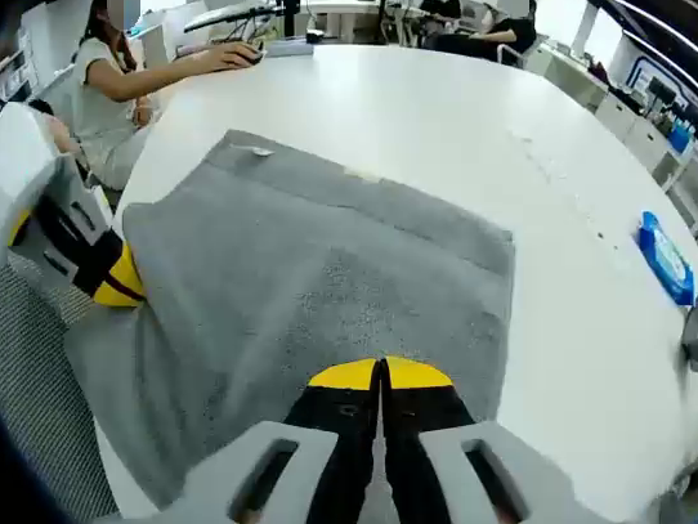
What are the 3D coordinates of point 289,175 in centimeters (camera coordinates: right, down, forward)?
(-6.2, -8.6, 26.2)

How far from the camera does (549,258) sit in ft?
0.72

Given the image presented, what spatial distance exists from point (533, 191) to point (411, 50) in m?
0.57

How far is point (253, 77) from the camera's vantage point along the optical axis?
41.9 cm

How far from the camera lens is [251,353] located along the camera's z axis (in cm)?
17.1

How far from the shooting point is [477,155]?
302mm

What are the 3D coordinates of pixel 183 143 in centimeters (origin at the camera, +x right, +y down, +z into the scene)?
(-23.4, -15.6, 30.0)

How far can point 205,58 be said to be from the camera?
435 mm

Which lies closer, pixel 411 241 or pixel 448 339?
pixel 448 339

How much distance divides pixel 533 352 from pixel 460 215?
0.14 m

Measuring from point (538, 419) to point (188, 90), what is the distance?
71.8 cm

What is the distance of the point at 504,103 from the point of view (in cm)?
41.6

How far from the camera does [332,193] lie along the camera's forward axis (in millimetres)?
251

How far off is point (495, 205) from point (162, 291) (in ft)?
1.08

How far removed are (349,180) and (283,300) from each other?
0.451ft

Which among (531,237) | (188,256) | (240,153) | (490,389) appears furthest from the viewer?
(240,153)

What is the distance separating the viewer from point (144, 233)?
0.22 meters

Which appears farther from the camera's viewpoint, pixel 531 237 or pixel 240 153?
pixel 240 153

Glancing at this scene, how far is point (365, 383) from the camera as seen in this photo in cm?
8.8

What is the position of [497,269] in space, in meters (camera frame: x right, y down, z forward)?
(0.129, 0.009, 0.212)

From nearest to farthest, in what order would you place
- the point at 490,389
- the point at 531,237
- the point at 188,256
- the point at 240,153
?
the point at 490,389, the point at 188,256, the point at 531,237, the point at 240,153

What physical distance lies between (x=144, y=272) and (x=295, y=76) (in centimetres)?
42.5

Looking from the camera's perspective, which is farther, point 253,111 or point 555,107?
point 555,107
